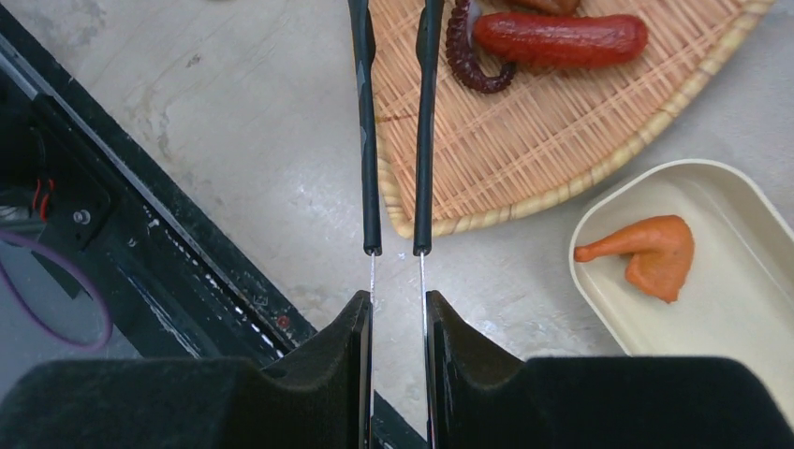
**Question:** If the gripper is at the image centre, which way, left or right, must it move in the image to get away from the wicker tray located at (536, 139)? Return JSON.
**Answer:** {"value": "left"}

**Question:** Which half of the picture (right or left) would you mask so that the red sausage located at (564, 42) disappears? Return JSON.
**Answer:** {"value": "right"}

